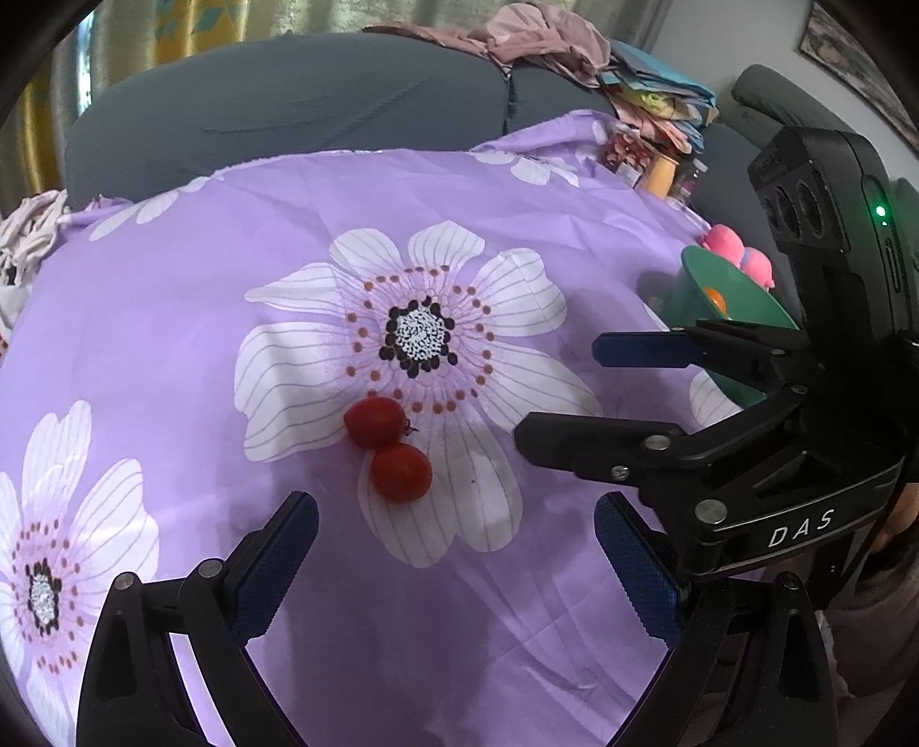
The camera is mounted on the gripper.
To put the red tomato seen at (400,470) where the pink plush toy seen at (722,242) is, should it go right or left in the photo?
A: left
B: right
B
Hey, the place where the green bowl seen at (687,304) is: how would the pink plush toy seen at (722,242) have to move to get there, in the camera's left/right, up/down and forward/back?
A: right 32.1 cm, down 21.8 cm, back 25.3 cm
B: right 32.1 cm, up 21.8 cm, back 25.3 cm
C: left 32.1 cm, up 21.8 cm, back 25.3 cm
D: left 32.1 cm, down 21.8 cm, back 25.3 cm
D
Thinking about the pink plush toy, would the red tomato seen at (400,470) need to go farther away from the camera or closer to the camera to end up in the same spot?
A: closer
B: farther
B
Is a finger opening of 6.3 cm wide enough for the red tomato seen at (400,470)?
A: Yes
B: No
A
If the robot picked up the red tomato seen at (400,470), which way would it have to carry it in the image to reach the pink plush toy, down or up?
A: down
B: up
B
